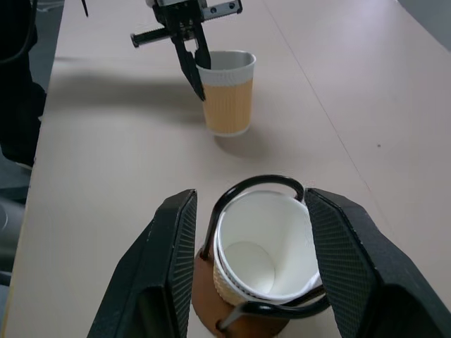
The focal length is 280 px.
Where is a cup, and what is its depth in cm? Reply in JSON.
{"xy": [227, 82], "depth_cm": 29.0}
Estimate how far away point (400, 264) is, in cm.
6.2
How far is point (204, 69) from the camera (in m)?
0.288
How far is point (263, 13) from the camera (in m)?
0.558
